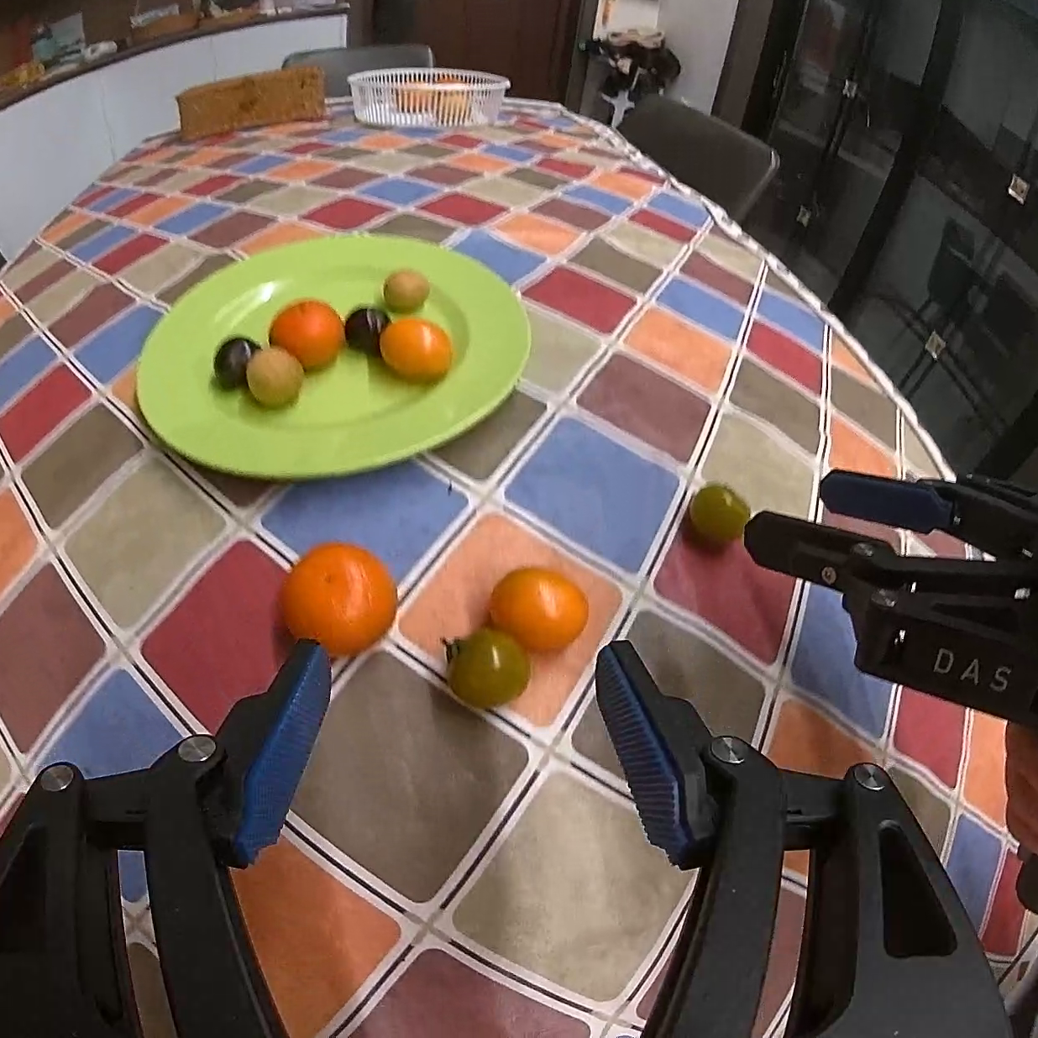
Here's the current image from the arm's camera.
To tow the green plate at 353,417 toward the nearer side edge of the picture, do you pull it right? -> No
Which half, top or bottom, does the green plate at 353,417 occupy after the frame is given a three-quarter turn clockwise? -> Bottom
